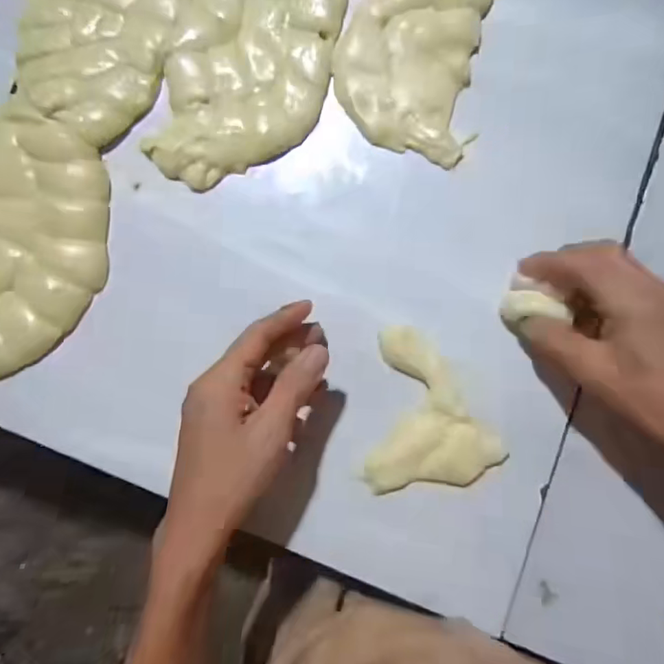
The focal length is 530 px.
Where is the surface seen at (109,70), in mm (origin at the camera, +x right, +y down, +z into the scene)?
(-178, -211, 398)

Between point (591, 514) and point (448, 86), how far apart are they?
333 mm

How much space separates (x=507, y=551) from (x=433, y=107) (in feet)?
1.101

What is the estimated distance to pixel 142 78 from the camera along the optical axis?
0.402 meters

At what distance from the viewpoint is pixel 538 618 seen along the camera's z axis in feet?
1.279

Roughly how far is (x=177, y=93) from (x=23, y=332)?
0.221 metres

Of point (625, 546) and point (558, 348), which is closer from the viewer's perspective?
point (558, 348)

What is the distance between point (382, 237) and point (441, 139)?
10.0 centimetres

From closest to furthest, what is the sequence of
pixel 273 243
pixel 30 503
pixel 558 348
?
1. pixel 558 348
2. pixel 273 243
3. pixel 30 503

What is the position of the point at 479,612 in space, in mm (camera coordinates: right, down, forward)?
(104, 192, 401)

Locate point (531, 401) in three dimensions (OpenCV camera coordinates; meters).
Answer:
(0.162, 0.052, 0.440)

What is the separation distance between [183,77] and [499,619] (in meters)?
0.462

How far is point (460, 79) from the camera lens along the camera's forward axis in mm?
385

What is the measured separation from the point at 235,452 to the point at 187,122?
25.6cm

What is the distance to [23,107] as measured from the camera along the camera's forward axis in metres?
0.397

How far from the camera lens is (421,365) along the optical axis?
0.383 m

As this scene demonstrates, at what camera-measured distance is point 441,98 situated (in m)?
0.385

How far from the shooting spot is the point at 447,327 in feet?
1.529

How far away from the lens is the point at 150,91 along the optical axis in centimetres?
40.4

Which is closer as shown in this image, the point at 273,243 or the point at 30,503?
the point at 273,243

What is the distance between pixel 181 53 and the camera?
39.7 centimetres

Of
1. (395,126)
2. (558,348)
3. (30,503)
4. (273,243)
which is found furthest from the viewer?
(30,503)
